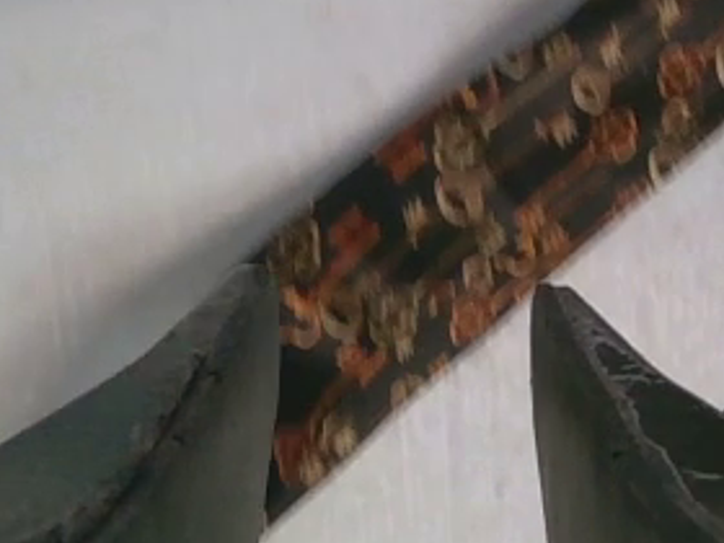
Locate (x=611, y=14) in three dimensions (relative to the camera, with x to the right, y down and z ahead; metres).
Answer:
(0.050, -0.052, 0.218)

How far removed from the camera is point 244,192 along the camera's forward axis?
0.225 metres

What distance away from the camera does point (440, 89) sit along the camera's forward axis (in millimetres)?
226

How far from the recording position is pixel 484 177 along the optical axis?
0.226 meters

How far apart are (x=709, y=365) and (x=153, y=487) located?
20.7 cm

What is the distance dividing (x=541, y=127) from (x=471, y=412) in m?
0.069

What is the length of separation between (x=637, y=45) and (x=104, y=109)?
0.106 m

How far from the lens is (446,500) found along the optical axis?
26.2cm

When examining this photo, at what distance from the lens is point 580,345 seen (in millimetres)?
115

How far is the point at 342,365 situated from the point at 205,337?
110 millimetres

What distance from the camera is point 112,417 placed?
99 millimetres

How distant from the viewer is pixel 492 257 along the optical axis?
231mm

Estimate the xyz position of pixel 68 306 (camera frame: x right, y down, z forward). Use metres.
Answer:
(-0.058, 0.007, 0.225)

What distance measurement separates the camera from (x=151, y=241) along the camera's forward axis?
0.224 metres

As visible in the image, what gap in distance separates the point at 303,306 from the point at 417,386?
3.2cm

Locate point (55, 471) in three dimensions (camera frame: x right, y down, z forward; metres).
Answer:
(-0.023, 0.015, 0.086)

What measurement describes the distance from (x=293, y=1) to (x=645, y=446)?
14.5 centimetres

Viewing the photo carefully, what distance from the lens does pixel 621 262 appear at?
9.83 inches
